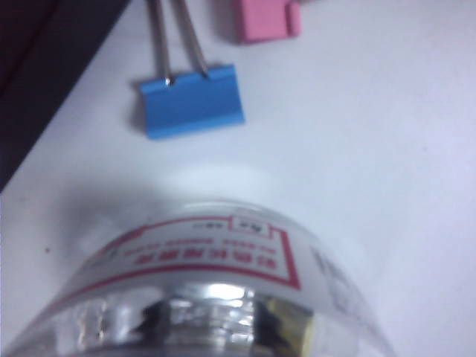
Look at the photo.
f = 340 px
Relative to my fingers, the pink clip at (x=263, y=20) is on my right.
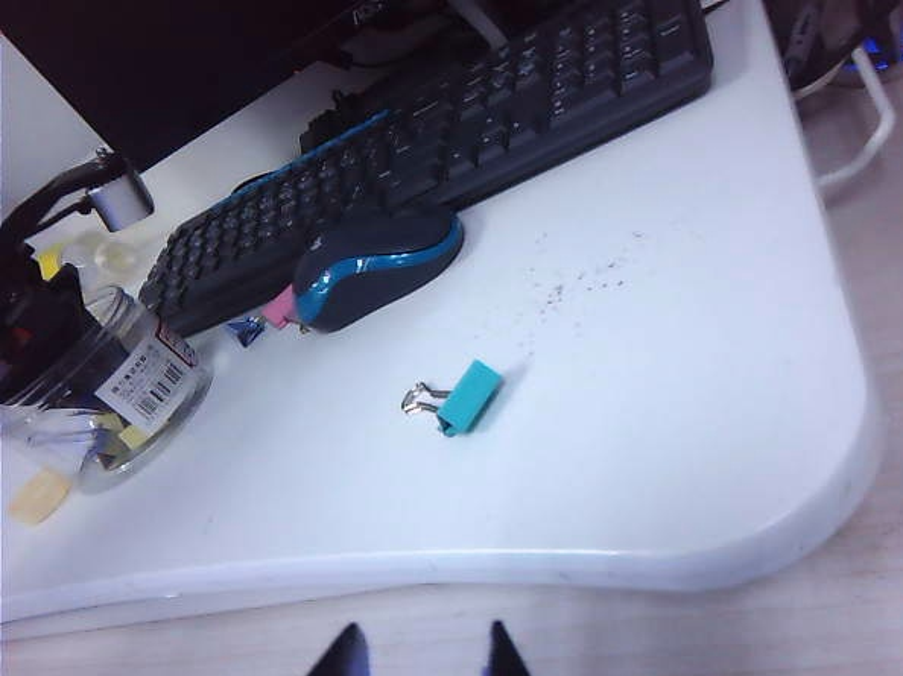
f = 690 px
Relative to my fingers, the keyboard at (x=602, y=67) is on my right.
